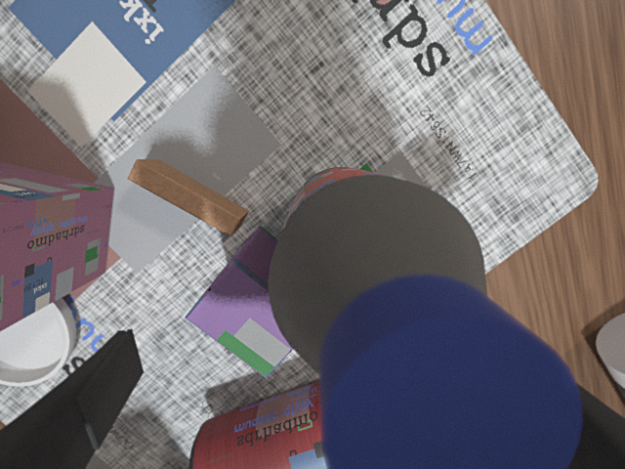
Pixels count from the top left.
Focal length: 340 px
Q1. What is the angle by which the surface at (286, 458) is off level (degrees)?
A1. 32°.

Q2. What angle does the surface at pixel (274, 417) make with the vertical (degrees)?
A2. 15°.

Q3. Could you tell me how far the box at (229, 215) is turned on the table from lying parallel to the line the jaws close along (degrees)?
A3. 31°.

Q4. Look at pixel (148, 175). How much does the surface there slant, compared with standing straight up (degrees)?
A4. 89°.

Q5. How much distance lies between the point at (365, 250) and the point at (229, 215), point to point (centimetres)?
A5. 11.3 centimetres.

